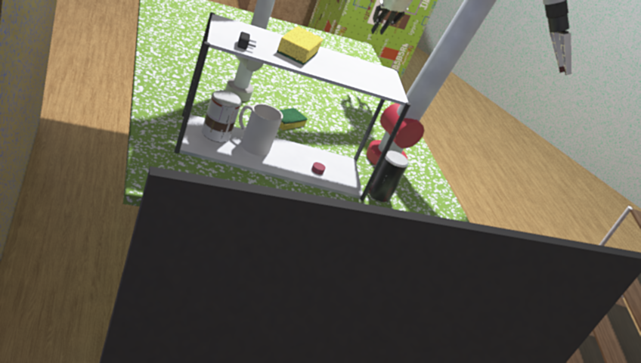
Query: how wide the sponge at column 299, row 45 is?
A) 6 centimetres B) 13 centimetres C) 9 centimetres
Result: C
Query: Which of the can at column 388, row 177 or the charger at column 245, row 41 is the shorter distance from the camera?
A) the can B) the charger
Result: B
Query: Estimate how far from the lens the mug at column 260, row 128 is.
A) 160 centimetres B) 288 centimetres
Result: A
